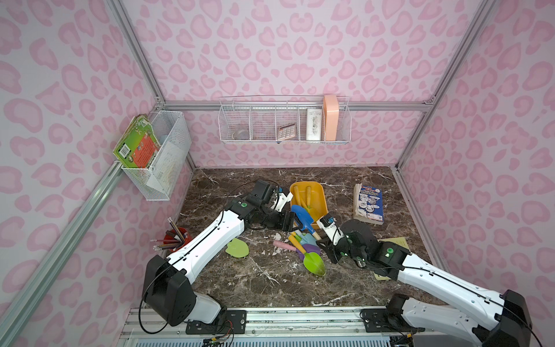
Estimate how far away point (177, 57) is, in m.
0.84
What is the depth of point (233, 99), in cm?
96.3
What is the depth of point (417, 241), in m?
0.94
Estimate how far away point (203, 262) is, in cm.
46.5
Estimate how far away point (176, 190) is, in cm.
113.3
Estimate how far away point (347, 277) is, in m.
0.85
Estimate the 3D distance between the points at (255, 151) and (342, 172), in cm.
49.9
